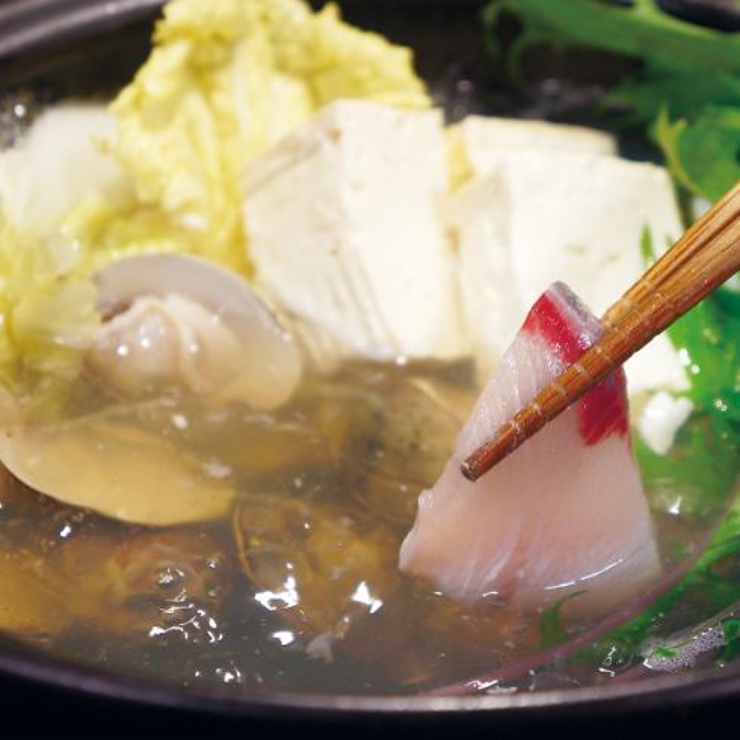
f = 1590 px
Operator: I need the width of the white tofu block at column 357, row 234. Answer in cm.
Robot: 5.4
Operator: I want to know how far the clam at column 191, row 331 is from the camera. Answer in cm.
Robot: 32.0
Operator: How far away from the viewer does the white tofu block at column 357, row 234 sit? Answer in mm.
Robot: 329
